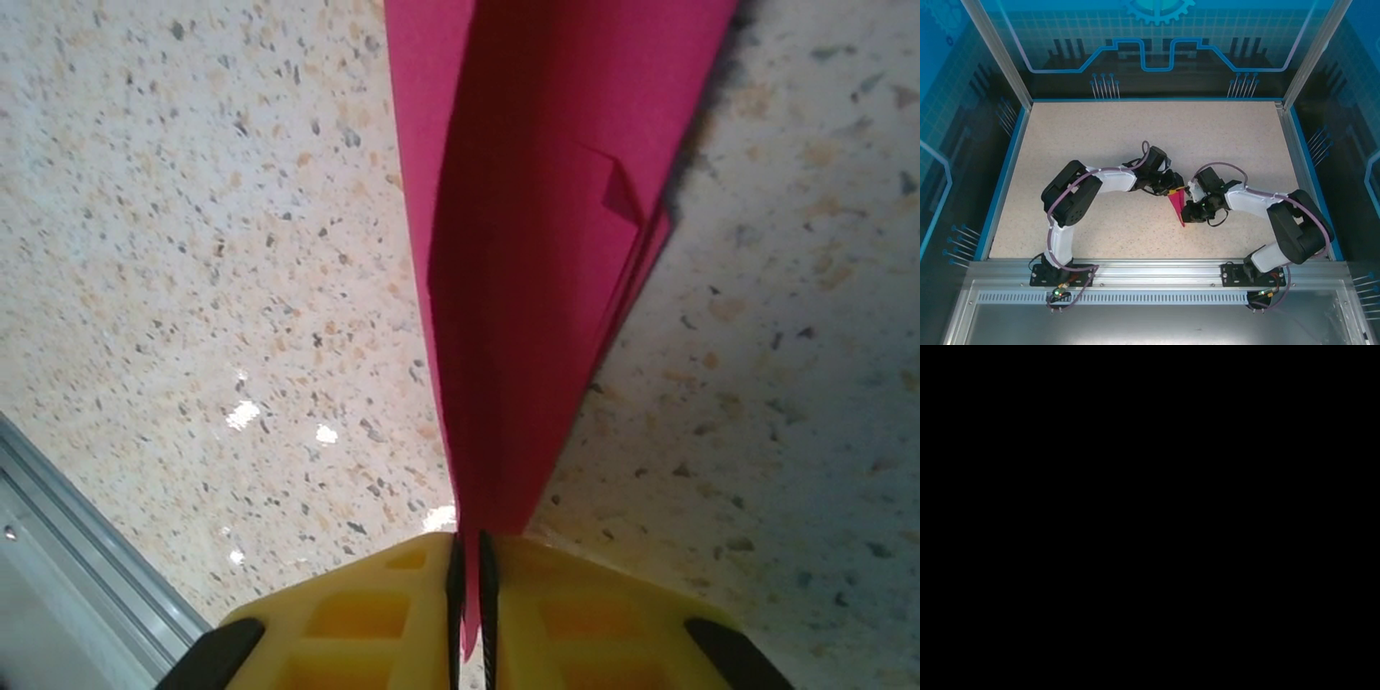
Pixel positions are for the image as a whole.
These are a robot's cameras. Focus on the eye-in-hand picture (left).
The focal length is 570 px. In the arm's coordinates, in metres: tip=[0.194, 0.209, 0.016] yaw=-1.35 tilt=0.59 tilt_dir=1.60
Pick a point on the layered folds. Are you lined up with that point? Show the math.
Layered folds: at (547, 216)
Spot straight below the gripper: (501, 527)
Gap right in the picture ≈ 0.006 m
Gap up in the picture ≈ 0.055 m
Picture right, in the arm's axes = (cos(yaw), sin(yaw)) = (cos(-1.35), sin(-1.35)) = (0.219, -0.976)
Picture up, in the arm's axes = (-sin(yaw), cos(yaw)) = (0.976, 0.219)
Move = gap right * picture right + gap up * picture up = 0.006 * (0.219, -0.976) + 0.055 * (0.976, 0.219) = (0.055, 0.006) m
Target = tip + move = (0.194, 0.209) + (0.055, 0.006) = (0.249, 0.215) m
Distance to move = sqrt(0.055^2 + 0.006^2) = 0.055 m
Lined up (within 0.02 m)? 0.055 >= 0.02, so no
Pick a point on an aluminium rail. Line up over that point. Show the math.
Aluminium rail: at (72, 553)
Spot straight below the gripper: (501, 527)
Gap right in the picture ≈ -0.248 m
Gap up in the picture ≈ -0.125 m
Picture right, in the arm's axes = (cos(yaw), sin(yaw)) = (cos(-1.35), sin(-1.35)) = (0.219, -0.976)
Picture up, in the arm's axes = (-sin(yaw), cos(yaw)) = (0.976, 0.219)
Move = gap right * picture right + gap up * picture up = -0.248 * (0.219, -0.976) + (-0.125) * (0.976, 0.219) = (-0.176, 0.215) m
Target = tip + move = (0.194, 0.209) + (-0.176, 0.215) = (0.018, 0.424) m
Distance to move = sqrt((-0.176)^2 + 0.215^2) = 0.278 m
Lined up before moving (within 0.02 m)? 0.278 >= 0.02, so no
